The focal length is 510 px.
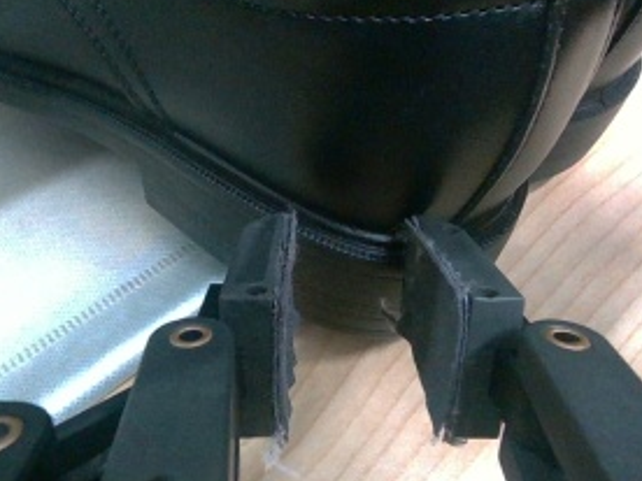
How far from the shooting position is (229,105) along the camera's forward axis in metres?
0.093

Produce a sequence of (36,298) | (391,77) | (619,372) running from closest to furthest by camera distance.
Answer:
(619,372) → (391,77) → (36,298)

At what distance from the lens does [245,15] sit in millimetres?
83

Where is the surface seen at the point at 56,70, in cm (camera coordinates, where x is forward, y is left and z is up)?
(12.9, 6.9, 4.4)

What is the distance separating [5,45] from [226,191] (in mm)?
87

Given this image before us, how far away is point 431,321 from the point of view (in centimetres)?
8.6

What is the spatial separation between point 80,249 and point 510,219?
131 mm

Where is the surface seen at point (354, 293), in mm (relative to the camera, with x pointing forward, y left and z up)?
(112, -7, -12)

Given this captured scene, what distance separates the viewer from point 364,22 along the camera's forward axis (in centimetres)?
8.1

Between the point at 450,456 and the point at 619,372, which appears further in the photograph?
the point at 450,456

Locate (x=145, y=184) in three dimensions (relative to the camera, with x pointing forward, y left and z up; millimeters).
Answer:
(147, 52, 16)

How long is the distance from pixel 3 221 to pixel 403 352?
0.457 ft

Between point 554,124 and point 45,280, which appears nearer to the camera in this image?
point 554,124

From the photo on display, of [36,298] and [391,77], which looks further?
[36,298]

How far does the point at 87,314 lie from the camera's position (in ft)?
0.489

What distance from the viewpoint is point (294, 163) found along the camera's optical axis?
93mm

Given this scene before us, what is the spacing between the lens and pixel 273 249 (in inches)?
3.36

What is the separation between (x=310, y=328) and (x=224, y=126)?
0.076 m

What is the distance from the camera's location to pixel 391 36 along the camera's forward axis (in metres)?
0.082

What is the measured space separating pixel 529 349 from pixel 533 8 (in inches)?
2.04

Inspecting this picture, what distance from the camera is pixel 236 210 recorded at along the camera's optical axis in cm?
11.1

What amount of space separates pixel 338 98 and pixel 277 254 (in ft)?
0.101

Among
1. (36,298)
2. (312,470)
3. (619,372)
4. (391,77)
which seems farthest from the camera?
(36,298)
